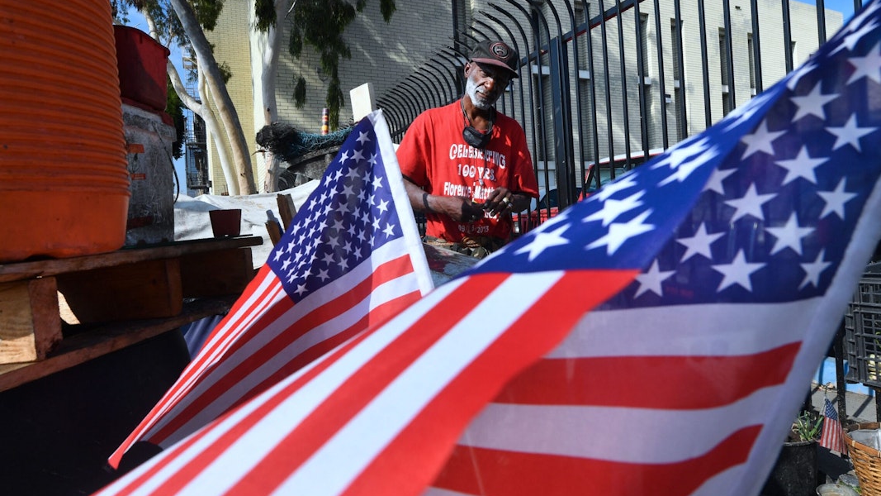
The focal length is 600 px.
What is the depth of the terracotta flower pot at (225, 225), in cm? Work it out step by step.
Endpoints: (210, 222), (241, 222)
Actual size ~ 14.8 cm
Size in pixels = 241 - 210 = 31 px
Depth = focal length * actual size / size in pixels = 600 * 14.8 / 31 = 286.5 cm
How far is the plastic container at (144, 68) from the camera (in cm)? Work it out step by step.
Endpoints: (140, 30), (140, 108)
Actual size ~ 30.6 cm
Size in pixels = 108 - 30 = 78 px
Depth = focal length * actual size / size in pixels = 600 * 30.6 / 78 = 235.4 cm
